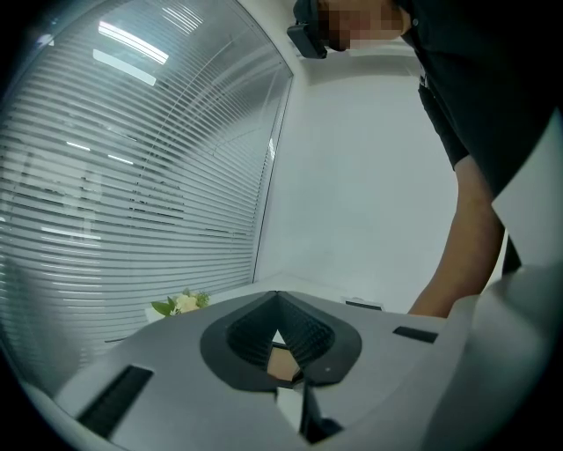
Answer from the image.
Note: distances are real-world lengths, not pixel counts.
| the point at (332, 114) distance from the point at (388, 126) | 38.6 cm |
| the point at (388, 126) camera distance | 61.1 cm |
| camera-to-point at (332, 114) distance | 71.1 cm |
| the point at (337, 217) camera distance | 64.9 cm |
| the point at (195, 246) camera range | 41.8 cm |
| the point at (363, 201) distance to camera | 61.6 cm |
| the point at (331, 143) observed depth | 69.7 cm |
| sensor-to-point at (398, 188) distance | 56.3 cm |
